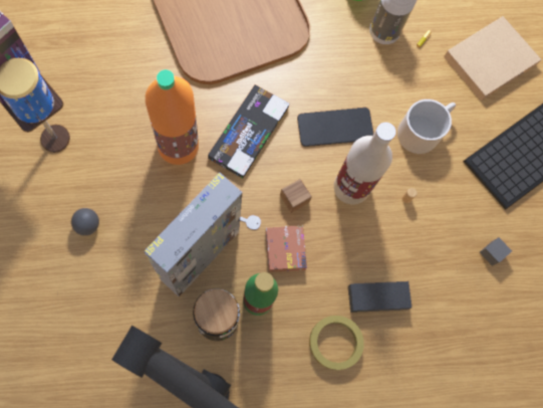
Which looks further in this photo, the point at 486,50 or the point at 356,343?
the point at 486,50

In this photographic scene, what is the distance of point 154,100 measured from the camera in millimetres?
1122

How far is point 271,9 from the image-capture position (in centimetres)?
147.8

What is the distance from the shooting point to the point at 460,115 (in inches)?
56.61

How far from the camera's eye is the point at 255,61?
1439 millimetres

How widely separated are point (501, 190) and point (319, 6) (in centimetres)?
56.2

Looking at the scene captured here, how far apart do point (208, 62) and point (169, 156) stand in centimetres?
25.0

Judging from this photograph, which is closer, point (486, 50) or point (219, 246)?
point (219, 246)

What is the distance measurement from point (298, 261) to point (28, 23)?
2.654 ft

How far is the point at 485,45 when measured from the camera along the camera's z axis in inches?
57.32

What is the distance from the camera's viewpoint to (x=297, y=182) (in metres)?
1.324

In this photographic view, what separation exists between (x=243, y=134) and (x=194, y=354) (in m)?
0.461

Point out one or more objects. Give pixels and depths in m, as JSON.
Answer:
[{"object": "box", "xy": [286, 248], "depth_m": 1.299}, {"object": "block", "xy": [495, 251], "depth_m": 1.321}, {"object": "phone", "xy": [334, 127], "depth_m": 1.402}]

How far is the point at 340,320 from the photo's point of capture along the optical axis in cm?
127.4

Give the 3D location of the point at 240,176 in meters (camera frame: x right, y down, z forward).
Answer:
(-0.066, -0.058, 1.358)

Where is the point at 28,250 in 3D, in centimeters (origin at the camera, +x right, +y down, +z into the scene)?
(-49.5, 9.5, 129.2)

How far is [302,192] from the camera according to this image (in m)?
1.319
